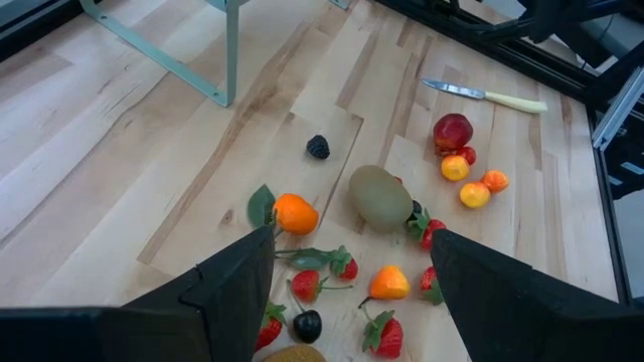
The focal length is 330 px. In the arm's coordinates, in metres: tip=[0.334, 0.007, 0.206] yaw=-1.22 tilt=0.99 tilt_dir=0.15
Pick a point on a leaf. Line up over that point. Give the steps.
Leaf: at (263, 199)
Going straight down, the gripper lands at: (271, 336)
Gap right in the picture ≈ -0.019 m
Gap up in the picture ≈ 0.125 m
Picture right, in the arm's axes = (cos(yaw), sin(yaw)) = (cos(-1.22), sin(-1.22)) = (0.344, -0.939)
Picture up, in the arm's axes = (-sin(yaw), cos(yaw)) = (0.939, 0.344)
Move = gap right * picture right + gap up * picture up = -0.019 * (0.344, -0.939) + 0.125 * (0.939, 0.344) = (0.111, 0.061) m
Goal = tip + move = (0.334, 0.007) + (0.111, 0.061) = (0.445, 0.068) m
Length of the move = sqrt(0.111^2 + 0.061^2) = 0.127 m
Lined up before the move (within 0.02 m)? 0.127 >= 0.02, so no
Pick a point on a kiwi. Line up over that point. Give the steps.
Kiwi: at (380, 199)
Going straight down, the gripper lands at: (271, 336)
Gap right in the picture ≈ 0.090 m
Gap up in the picture ≈ 0.124 m
Picture right, in the arm's axes = (cos(yaw), sin(yaw)) = (cos(-1.22), sin(-1.22)) = (0.344, -0.939)
Picture up, in the arm's axes = (-sin(yaw), cos(yaw)) = (0.939, 0.344)
Move = gap right * picture right + gap up * picture up = 0.090 * (0.344, -0.939) + 0.124 * (0.939, 0.344) = (0.147, -0.042) m
Goal = tip + move = (0.334, 0.007) + (0.147, -0.042) = (0.481, -0.035) m
Length of the move = sqrt(0.147^2 + (-0.042)^2) = 0.153 m
Lined up before the move (within 0.02 m)? 0.153 >= 0.02, so no
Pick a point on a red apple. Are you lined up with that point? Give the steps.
Red apple: at (453, 127)
Going straight down, the gripper lands at: (271, 336)
Gap right in the picture ≈ 0.196 m
Gap up in the picture ≈ 0.242 m
Picture right, in the arm's axes = (cos(yaw), sin(yaw)) = (cos(-1.22), sin(-1.22)) = (0.344, -0.939)
Picture up, in the arm's axes = (-sin(yaw), cos(yaw)) = (0.939, 0.344)
Move = gap right * picture right + gap up * picture up = 0.196 * (0.344, -0.939) + 0.242 * (0.939, 0.344) = (0.295, -0.101) m
Goal = tip + move = (0.334, 0.007) + (0.295, -0.101) = (0.629, -0.094) m
Length of the move = sqrt(0.295^2 + (-0.101)^2) = 0.312 m
Lined up (within 0.02 m)? 0.312 >= 0.02, so no
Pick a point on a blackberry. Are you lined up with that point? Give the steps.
Blackberry: at (316, 145)
Going straight down, the gripper lands at: (271, 336)
Gap right in the picture ≈ 0.029 m
Gap up in the picture ≈ 0.194 m
Picture right, in the arm's axes = (cos(yaw), sin(yaw)) = (cos(-1.22), sin(-1.22)) = (0.344, -0.939)
Picture up, in the arm's axes = (-sin(yaw), cos(yaw)) = (0.939, 0.344)
Move = gap right * picture right + gap up * picture up = 0.029 * (0.344, -0.939) + 0.194 * (0.939, 0.344) = (0.192, 0.040) m
Goal = tip + move = (0.334, 0.007) + (0.192, 0.040) = (0.526, 0.047) m
Length of the move = sqrt(0.192^2 + 0.040^2) = 0.196 m
Lined up (within 0.02 m)? 0.196 >= 0.02, so no
